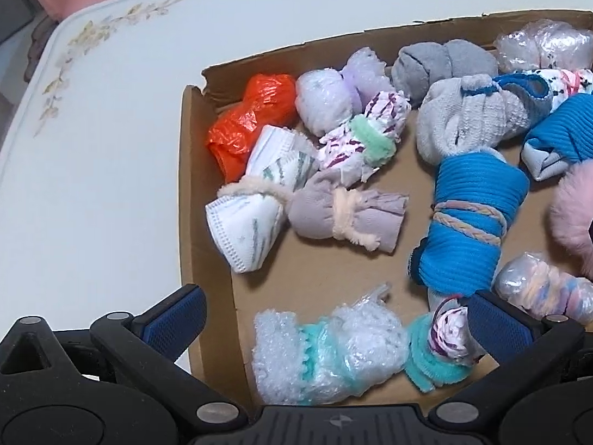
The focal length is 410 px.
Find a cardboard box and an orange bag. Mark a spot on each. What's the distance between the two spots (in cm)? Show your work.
Cardboard box: pixel (306, 278), depth ~ 23.7 cm
Orange bag: pixel (270, 94), depth ~ 25.9 cm
Gap in the image plane ~ 11.9 cm
Depth gap = 25.9 - 23.7 = 2.2 cm
Distance = sqrt(gap in the image plane**2 + depth gap**2) = sqrt(11.9**2 + 2.2**2) = 12.1 cm
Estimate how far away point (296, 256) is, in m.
0.242
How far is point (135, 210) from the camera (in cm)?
27.6
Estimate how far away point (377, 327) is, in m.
0.197
